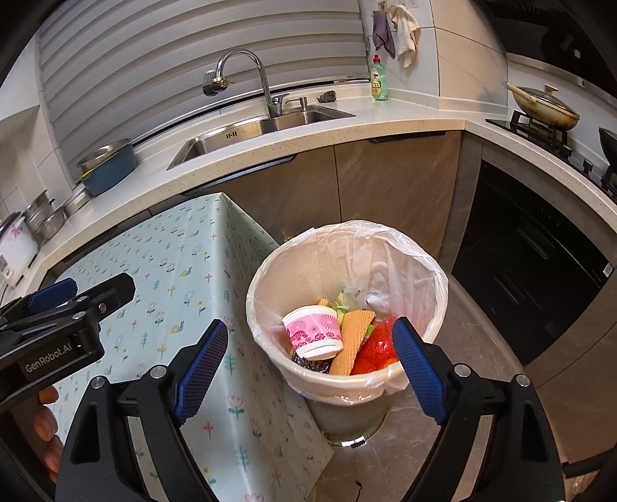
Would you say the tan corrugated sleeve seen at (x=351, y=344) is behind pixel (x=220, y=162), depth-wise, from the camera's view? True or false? False.
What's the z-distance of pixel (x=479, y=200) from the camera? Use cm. 69.6 centimetres.
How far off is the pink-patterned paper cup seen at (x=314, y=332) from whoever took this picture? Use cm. 33.7 centimetres.
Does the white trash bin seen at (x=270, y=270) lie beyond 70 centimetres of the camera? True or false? False.
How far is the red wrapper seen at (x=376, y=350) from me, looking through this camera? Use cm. 32.1 centimetres.
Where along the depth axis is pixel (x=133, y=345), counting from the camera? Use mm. 236 millimetres.
